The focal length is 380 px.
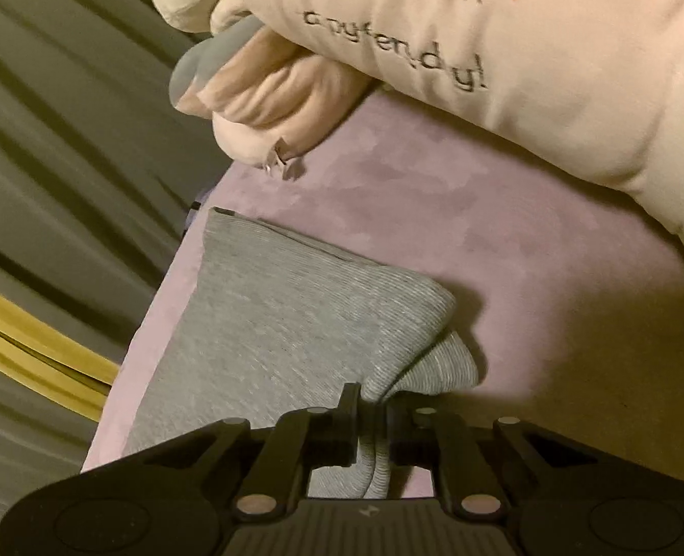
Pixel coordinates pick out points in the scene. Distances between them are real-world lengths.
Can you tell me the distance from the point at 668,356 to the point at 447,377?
0.090 metres

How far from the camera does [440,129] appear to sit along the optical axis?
0.833ft

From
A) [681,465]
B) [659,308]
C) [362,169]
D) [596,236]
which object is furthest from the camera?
[362,169]

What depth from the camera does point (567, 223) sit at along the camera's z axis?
6.13 inches

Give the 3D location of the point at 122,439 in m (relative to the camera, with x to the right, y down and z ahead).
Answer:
(-0.263, 0.180, 0.366)

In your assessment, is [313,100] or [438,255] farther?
[313,100]

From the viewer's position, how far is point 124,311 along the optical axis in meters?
1.058

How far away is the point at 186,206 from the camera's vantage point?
111.7 centimetres

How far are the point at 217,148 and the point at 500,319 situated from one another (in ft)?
3.758

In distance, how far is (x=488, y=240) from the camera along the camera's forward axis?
7.13 inches

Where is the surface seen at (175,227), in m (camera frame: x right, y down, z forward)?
(-0.521, -0.166, 1.113)

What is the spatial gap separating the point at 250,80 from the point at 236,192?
0.163 m

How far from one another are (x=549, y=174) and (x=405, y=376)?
0.428 feet

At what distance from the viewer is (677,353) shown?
0.325 ft

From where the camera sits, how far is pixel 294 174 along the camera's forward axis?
1.139 ft

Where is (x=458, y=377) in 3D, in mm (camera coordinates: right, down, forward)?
(45, 39, 141)

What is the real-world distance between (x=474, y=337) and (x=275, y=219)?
215mm

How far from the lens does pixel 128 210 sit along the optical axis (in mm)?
1016

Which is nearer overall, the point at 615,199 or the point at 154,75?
the point at 615,199

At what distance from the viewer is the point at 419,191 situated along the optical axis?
0.763 feet

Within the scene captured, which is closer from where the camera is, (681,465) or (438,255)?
(681,465)

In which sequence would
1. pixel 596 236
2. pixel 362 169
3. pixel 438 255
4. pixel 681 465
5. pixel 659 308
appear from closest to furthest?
pixel 681 465
pixel 659 308
pixel 596 236
pixel 438 255
pixel 362 169

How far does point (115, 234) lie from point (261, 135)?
905 millimetres
